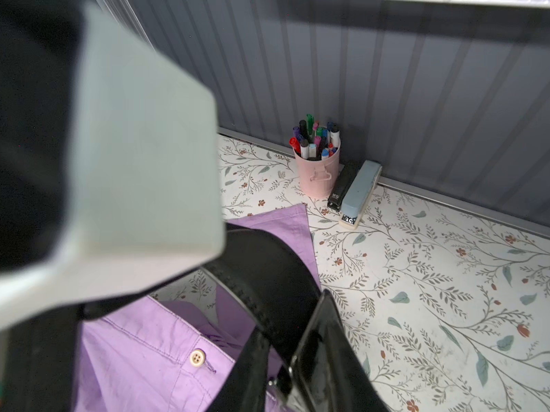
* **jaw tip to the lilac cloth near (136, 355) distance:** 24.6 cm
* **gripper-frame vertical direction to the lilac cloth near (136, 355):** down
